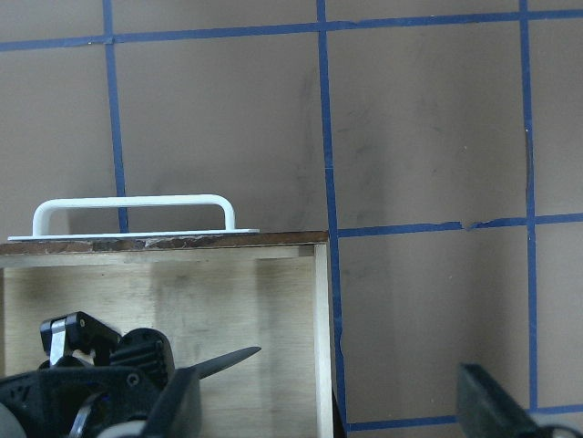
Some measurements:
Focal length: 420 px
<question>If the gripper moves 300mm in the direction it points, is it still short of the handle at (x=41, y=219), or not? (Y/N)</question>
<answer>N</answer>
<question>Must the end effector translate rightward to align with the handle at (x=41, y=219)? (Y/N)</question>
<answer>N</answer>
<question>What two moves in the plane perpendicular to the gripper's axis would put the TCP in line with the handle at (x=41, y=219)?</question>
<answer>left: 224mm, then up: 40mm</answer>
